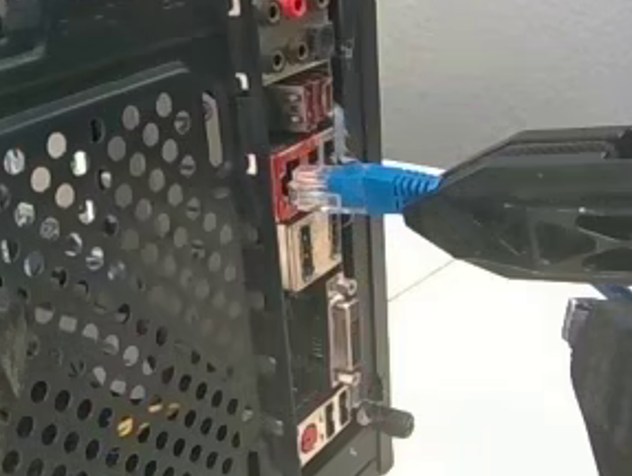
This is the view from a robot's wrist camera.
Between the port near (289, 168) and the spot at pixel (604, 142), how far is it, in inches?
3.3 in.
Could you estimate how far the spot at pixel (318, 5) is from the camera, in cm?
23.7 cm.
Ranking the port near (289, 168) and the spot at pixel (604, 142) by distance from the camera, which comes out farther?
The port near (289, 168).
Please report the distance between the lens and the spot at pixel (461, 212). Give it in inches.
7.9 in.
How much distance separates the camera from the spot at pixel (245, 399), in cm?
23.8 cm.
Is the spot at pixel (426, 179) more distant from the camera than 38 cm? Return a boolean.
False
